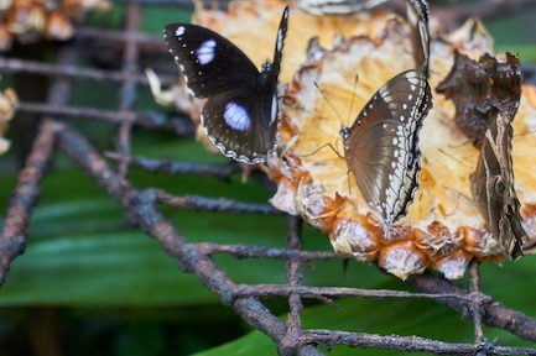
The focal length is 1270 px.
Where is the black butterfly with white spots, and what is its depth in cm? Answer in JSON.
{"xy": [230, 89], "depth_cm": 41.8}
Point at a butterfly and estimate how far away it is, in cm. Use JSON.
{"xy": [393, 126], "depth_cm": 40.0}
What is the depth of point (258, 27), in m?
0.474
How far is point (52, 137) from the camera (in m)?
0.465
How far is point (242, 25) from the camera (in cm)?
47.5
